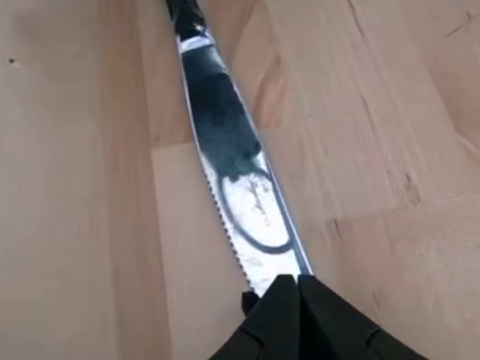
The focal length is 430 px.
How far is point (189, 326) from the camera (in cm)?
12.1
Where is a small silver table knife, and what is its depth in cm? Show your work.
Pixel: (230, 181)
Edge pixels: (197, 144), (251, 123)
Size in pixels = √((251 − 197)² + (144 − 123)²) = 58 px
Real size ≈ 1.9 cm
Depth = focal length × real size / size in pixels = 430 × 1.9 / 58 = 14.1 cm
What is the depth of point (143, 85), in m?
0.15
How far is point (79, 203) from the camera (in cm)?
13.5
